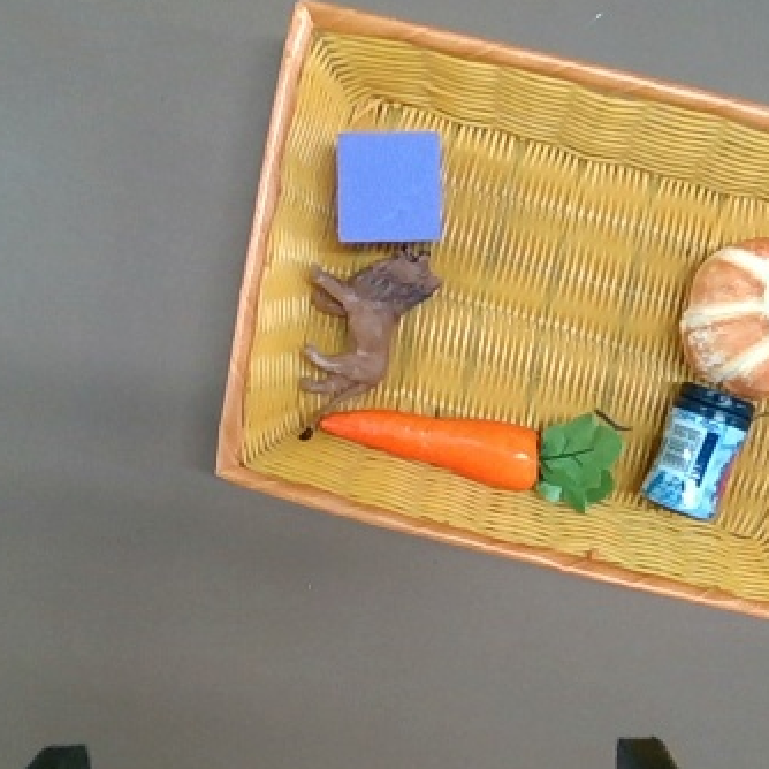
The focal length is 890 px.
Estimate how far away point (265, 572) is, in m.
0.606
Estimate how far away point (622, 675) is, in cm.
60.5
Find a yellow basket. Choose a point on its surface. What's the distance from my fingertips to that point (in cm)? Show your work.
Where the fingertips would meet: at (358, 753), depth ≈ 16.4 cm
Yellow basket: at (592, 183), depth ≈ 56.6 cm
Forward = object depth − fingertip depth = 56.6 − 16.4 = 40.2 cm
Right of the fingertips ≈ 12.3 cm
Down from the fingertips ≈ -21.6 cm
Distance = √(forward² + right² + down²) = √(40.2² + 12.3² + (-21.6)²) = 47.3 cm
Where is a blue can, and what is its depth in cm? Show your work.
Position in the image: (705, 431)
Opposite edges: (676, 509), (720, 393)
Apparent size = √((720 − 676)² + (509 − 393)²) = 124 px
True size ≈ 7.6 cm
Distance = focal length × true size / apparent size = 890 × 7.6 / 124 = 54.5 cm
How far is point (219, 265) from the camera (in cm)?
58.3
